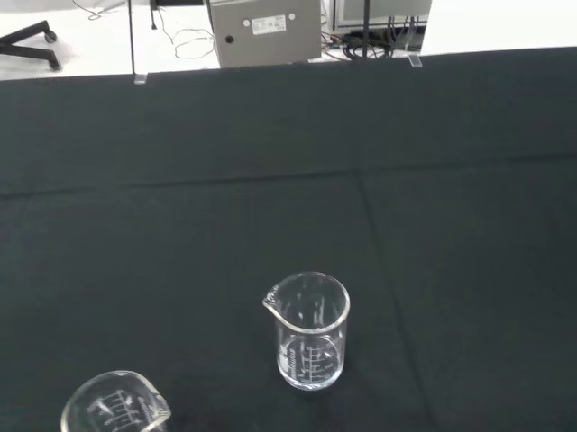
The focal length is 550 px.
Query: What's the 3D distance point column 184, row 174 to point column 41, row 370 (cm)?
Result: 32.4cm
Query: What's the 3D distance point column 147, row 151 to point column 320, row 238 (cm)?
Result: 31.0cm
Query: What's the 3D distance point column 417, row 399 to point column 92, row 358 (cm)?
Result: 31.7cm
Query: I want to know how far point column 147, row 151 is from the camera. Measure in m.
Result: 0.812m
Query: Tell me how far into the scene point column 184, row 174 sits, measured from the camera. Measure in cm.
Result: 77.0cm
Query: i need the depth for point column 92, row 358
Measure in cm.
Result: 55.0cm
